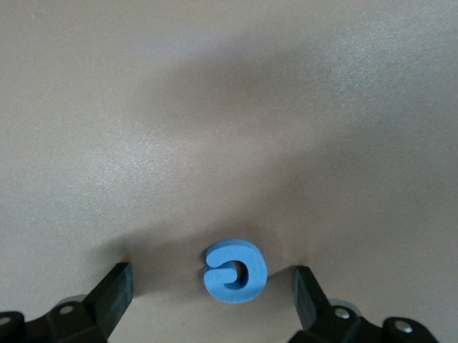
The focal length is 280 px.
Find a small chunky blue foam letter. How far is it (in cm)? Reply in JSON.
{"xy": [230, 287], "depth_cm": 14.1}
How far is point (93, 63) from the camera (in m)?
0.127
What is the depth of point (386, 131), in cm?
13.4
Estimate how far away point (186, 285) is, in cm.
14.6
